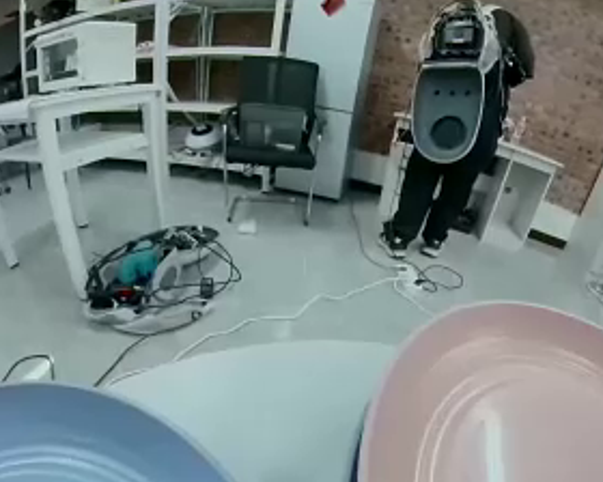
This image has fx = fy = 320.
**Question:** Is point column 565, row 134 further back in the scene than point column 253, row 46?
**Answer:** nope

**Question:** Of point column 128, row 343 and point column 298, row 300, which has the smaller depth?
**Answer:** point column 128, row 343

**Question:** the depth at point column 160, row 257 in cm?
**Answer:** 134 centimeters

